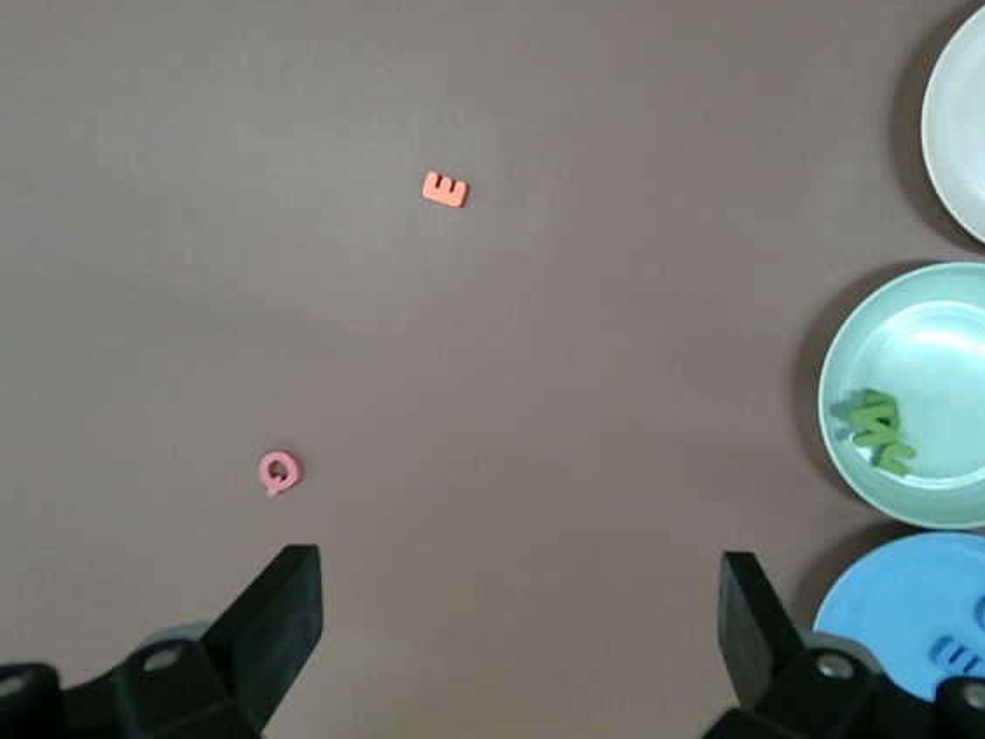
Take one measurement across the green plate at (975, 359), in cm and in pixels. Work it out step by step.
Actual size ≈ 19.8 cm
Edges: (958, 262), (958, 528)
Apparent size = 528 - 262 = 266 px
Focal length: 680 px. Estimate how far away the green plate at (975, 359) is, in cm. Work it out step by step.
Distance = focal length · actual size / apparent size = 680 · 19.8 / 266 = 50.6 cm
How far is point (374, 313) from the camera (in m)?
0.544
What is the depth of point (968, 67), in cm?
48.6
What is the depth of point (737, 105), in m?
0.507
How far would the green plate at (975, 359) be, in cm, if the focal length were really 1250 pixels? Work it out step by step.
Distance = focal length · actual size / apparent size = 1250 · 19.8 / 266 = 93.0 cm
